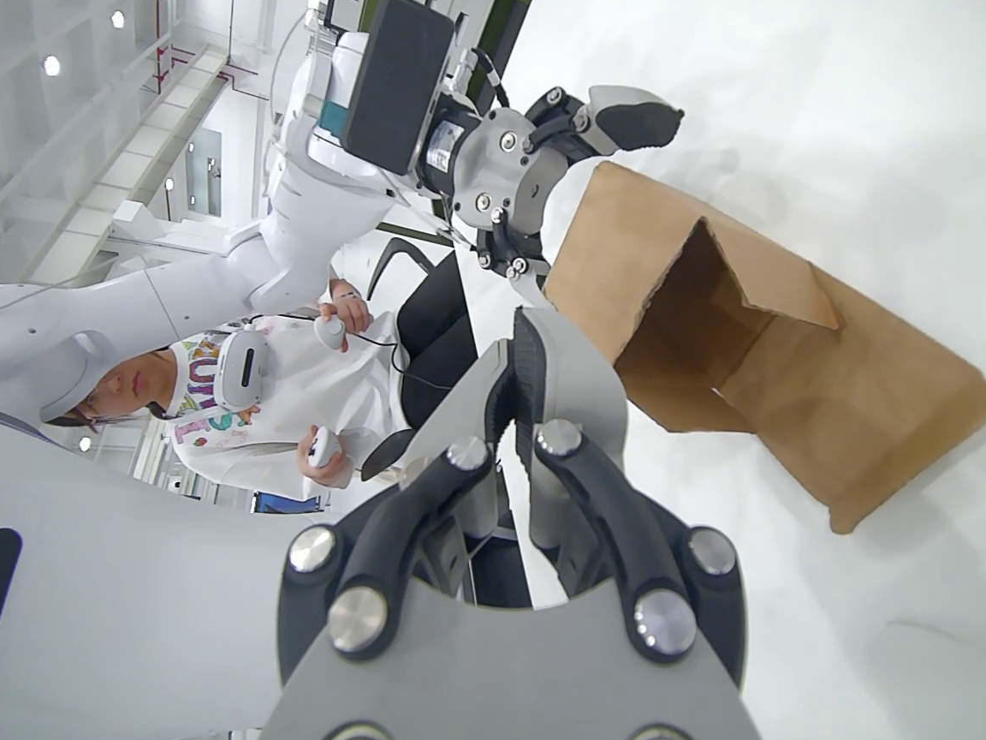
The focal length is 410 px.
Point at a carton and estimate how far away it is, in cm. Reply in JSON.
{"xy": [721, 330], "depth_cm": 22.3}
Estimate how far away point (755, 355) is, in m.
0.207
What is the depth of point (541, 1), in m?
0.468
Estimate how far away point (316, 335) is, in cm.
85.5
